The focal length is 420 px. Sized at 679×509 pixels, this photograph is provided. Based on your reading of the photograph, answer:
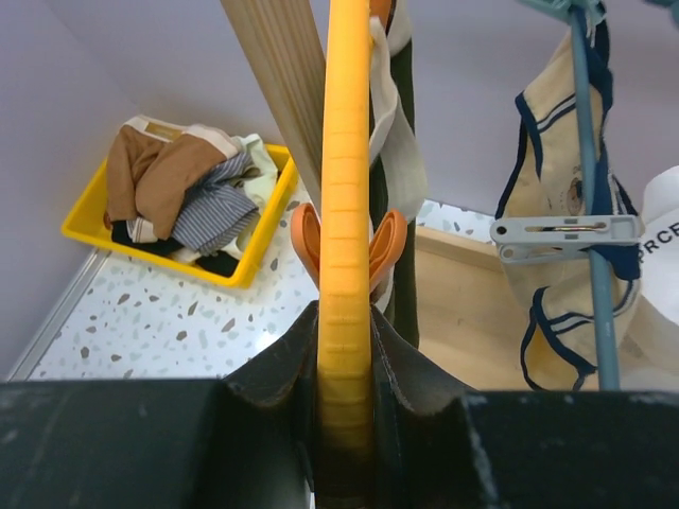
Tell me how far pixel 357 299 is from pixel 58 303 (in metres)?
0.82

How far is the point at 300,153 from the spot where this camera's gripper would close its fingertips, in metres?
0.15

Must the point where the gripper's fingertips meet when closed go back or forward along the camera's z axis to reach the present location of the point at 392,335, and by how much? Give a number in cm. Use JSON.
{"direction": "back", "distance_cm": 4.2}

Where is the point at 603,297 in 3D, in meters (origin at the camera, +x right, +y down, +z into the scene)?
(0.100, 0.014, 0.162)

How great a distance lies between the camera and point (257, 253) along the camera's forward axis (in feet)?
2.12

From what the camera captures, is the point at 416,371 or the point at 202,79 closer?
the point at 416,371

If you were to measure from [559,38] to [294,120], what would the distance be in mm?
258

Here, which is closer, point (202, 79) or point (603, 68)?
point (603, 68)

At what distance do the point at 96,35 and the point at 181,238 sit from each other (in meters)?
0.35

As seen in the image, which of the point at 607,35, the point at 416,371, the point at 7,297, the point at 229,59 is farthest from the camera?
the point at 7,297

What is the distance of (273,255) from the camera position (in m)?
0.68

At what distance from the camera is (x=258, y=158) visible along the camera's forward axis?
68.0 centimetres

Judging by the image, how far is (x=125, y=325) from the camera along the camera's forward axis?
0.68 metres

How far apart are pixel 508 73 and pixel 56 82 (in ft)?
2.26

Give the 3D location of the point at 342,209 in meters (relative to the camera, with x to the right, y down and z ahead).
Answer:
(-0.001, -0.013, 0.107)

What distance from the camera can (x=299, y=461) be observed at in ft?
0.23

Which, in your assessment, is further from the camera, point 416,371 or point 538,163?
point 538,163

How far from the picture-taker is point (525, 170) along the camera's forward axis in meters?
0.39

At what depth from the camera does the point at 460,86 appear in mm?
441

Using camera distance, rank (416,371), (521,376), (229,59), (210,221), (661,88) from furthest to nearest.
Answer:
(210,221)
(229,59)
(521,376)
(661,88)
(416,371)

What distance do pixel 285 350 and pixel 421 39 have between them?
0.40 m

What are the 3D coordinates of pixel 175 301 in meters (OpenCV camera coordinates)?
(-0.282, 0.067, 0.681)

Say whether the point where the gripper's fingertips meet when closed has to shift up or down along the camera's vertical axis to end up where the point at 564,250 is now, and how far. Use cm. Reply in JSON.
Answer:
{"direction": "up", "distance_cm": 2.2}

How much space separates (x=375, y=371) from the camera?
8.6 cm

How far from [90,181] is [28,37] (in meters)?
0.23

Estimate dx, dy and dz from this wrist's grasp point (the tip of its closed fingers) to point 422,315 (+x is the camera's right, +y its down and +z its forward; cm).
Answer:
(10.5, 5.8, 43.1)

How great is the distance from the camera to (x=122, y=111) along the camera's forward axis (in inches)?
30.92
